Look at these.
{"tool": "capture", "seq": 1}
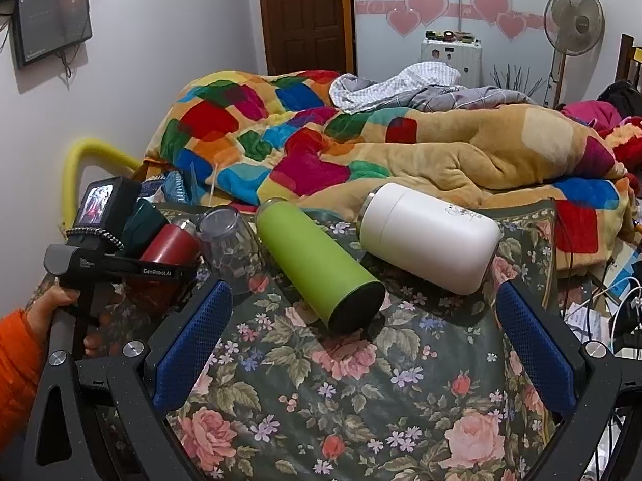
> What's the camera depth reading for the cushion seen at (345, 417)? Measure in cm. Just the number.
21.8
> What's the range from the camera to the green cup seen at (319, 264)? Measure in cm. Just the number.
28.6
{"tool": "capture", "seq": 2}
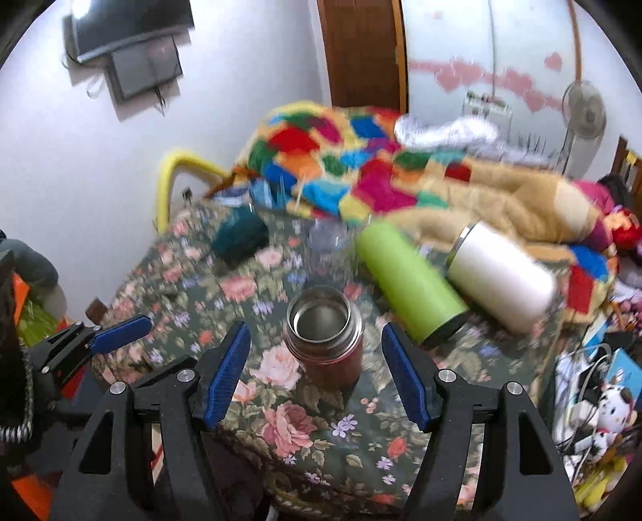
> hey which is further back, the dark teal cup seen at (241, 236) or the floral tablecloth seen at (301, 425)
dark teal cup
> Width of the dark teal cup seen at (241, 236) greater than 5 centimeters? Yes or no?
yes
